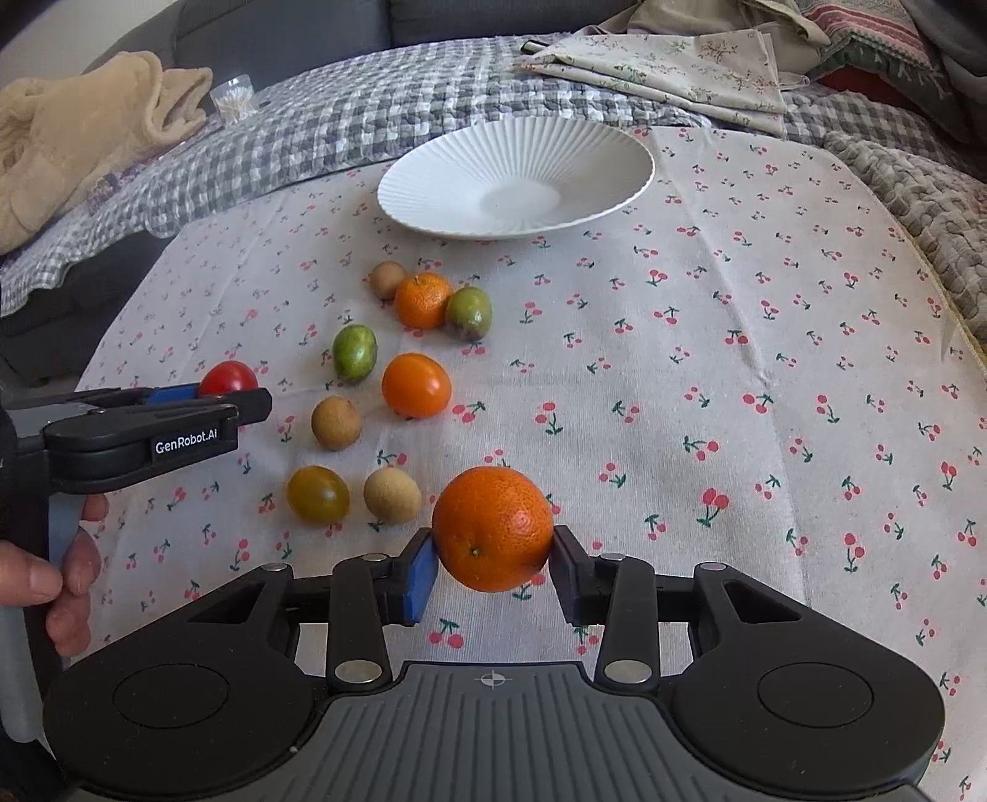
Switching sharp focus from the orange at (491, 519) to the green fruit at (355, 346), should the focus distance move farther or nearer?
farther
Rotate the picture 90 degrees anticlockwise: which edge, top or bottom, is the brown round fruit at (337, 424) now closer to?
bottom
With x growing to the right, is centre_x minus the brown round fruit at (337, 424)'s x less than zero?
no
If a depth cutoff kept only the closer of the green fruit at (355, 346) and the orange at (491, 519), would the green fruit at (355, 346) be kept?
no
